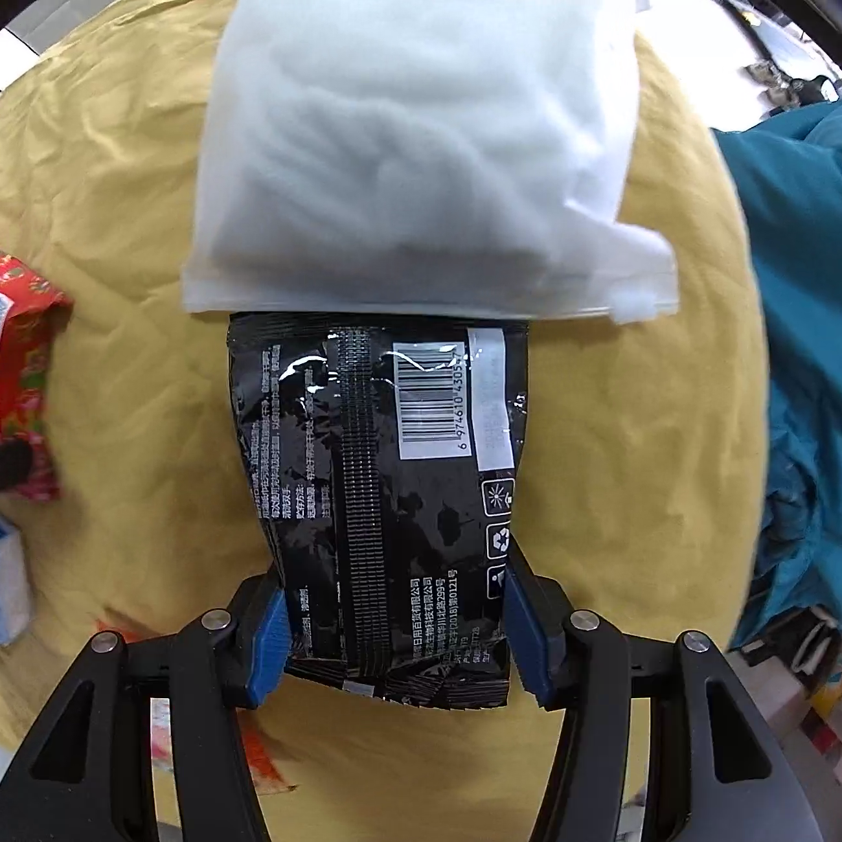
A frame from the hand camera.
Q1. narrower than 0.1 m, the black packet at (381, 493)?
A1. yes

